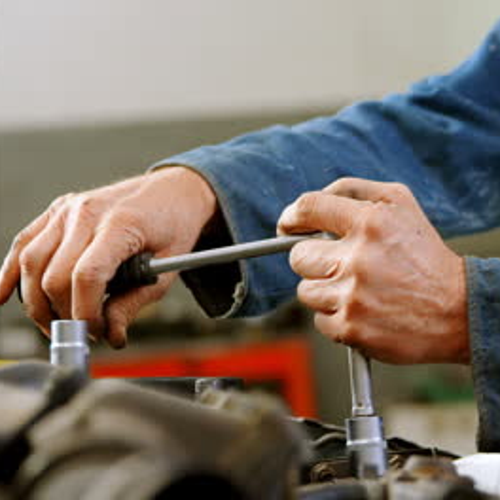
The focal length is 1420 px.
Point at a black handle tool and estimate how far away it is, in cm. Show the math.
Location: (196, 260)
Endpoints: (17, 294), (324, 233)
Size in the image = √((324 - 17)² + (294 - 233)²) = 313 px
True size ≈ 22.0 cm
Distance = focal length × true size / size in the image = 1420 × 22.0 / 313 = 99.8 cm
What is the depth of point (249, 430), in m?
0.65
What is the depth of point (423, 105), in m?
1.26
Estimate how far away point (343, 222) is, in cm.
89.9
